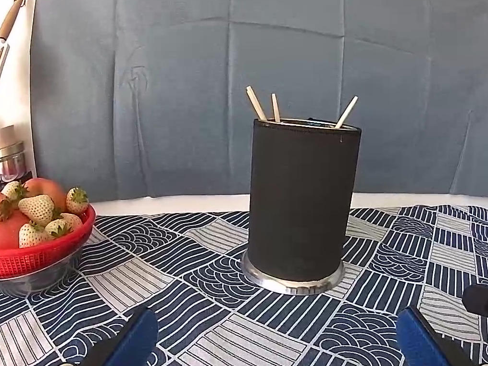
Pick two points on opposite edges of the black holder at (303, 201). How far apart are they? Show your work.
Physical size ~ 9.6 cm
Edge pixels: (250, 202), (348, 210)
Size in the image = sqrt((348 - 250)**2 + (210 - 202)**2) = 98 px
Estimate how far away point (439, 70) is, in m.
0.509
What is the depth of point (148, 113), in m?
0.438
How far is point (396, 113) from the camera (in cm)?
53.1
